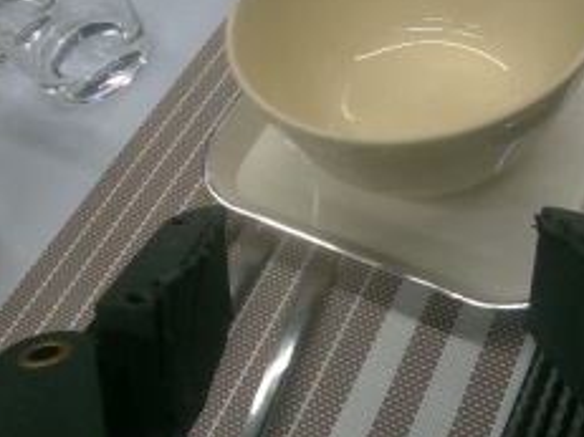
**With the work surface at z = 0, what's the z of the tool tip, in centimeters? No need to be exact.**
9 cm

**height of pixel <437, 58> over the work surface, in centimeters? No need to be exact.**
2 cm

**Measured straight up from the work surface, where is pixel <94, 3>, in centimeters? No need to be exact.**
4 cm

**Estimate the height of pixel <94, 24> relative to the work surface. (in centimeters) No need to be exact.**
4 cm

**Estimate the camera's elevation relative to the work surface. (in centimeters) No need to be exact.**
19 cm

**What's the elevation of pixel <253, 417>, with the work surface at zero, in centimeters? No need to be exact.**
0 cm

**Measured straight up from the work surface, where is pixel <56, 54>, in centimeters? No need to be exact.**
3 cm

